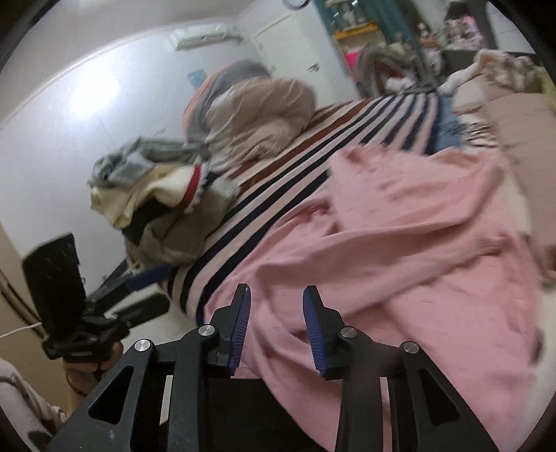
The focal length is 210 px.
How far away does the spot at pixel (409, 227) sit from the point where this was shot in metres?
0.166
How far away does the spot at pixel (122, 204) sit from the point where this was shot in metres?
0.308
How far away does the spot at pixel (450, 179) sit from the point where this was shot in metres?
0.225
